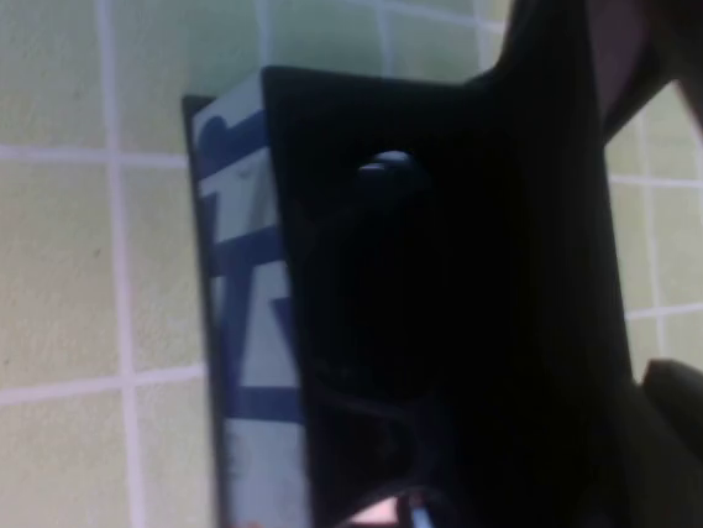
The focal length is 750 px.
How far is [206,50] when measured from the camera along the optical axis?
18.9cm

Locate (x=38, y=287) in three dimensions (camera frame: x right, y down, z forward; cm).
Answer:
(-6.4, 0.5, 15.5)

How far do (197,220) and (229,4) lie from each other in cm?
5.8

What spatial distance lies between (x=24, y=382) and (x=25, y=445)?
0.041 ft

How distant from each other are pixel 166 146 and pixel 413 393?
0.267 feet

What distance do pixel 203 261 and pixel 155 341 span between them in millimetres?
22

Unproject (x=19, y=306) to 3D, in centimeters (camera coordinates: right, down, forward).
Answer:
(-6.7, 0.9, 15.3)

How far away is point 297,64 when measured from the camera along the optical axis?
0.672ft

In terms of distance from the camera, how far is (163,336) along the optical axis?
0.561 feet

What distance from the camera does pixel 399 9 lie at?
0.233 meters

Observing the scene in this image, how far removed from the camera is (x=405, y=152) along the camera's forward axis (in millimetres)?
175

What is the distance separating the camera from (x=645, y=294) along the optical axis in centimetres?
30.1

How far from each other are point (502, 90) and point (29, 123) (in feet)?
0.339

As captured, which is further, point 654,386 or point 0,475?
point 0,475

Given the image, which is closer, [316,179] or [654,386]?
[654,386]

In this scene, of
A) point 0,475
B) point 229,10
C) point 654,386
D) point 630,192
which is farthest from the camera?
point 630,192

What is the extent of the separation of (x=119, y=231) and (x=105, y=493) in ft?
0.185

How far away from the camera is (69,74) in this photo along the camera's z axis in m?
0.165

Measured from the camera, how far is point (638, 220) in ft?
1.004

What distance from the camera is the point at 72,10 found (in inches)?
6.59

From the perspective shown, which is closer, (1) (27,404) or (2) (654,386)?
(2) (654,386)

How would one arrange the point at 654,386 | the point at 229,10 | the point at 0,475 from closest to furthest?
the point at 654,386 → the point at 0,475 → the point at 229,10

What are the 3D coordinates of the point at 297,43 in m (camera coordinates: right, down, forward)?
(-0.015, -0.060, 0.206)
